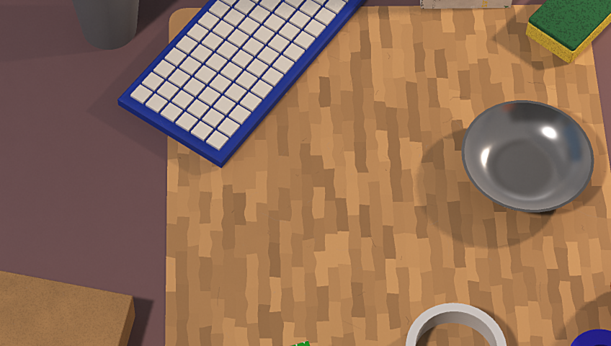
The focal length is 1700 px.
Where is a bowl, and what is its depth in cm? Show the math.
Position in the image: (527, 156)
Endpoints: (463, 137), (591, 175)
Size in pixels = √((591 − 463)² + (175 − 137)²) = 134 px
True size ≈ 13.1 cm
Depth = focal length × true size / size in pixels = 1700 × 13.1 / 134 = 166.2 cm
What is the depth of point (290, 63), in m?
1.746
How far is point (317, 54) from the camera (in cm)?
176.5
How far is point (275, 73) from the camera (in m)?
1.738
